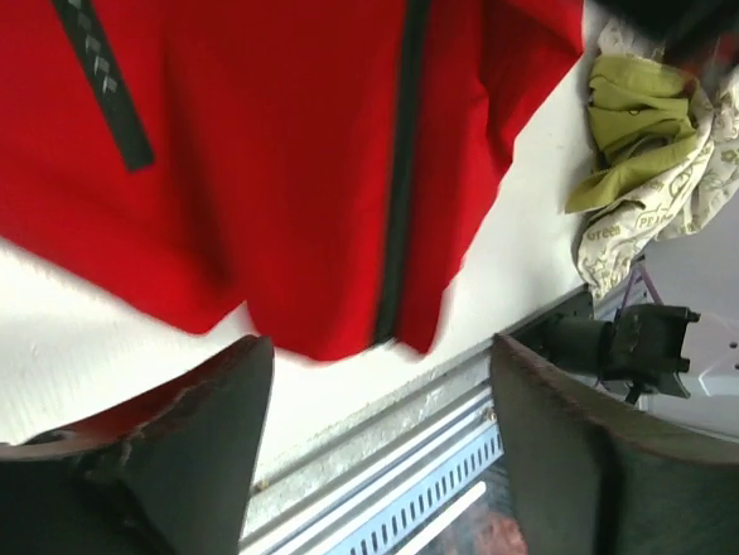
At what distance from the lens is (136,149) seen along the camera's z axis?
247mm

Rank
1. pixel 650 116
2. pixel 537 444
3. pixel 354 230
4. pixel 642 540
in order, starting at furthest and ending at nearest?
1. pixel 650 116
2. pixel 354 230
3. pixel 537 444
4. pixel 642 540

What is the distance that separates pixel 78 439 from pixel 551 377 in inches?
3.44

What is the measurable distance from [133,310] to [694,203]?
681 millimetres

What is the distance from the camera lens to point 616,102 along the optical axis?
550 millimetres

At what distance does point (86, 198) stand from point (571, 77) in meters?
0.53

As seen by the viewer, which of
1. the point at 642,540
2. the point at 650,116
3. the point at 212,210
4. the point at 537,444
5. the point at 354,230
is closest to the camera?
the point at 642,540

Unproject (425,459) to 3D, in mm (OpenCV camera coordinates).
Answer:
(48, 156, 420)

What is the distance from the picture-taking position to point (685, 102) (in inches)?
21.49

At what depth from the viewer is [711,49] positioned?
14.9 centimetres

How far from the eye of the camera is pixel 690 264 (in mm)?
696

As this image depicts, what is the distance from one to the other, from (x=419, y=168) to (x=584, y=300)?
1.510ft

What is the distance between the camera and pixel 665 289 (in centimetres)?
73.1

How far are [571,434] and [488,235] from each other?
39.9cm

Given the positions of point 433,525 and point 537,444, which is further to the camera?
point 433,525

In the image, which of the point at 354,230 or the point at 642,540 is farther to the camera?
the point at 354,230

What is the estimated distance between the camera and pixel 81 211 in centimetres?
23.7

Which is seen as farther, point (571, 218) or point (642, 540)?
point (571, 218)

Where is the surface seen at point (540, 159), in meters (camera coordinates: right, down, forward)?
(0.182, -0.125, 0.522)

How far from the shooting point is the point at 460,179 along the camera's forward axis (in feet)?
0.69

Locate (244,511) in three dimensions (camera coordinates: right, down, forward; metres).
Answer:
(-0.030, 0.057, 0.119)

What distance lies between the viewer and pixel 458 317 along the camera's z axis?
0.44 metres

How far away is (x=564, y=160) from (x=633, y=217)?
10.0 centimetres
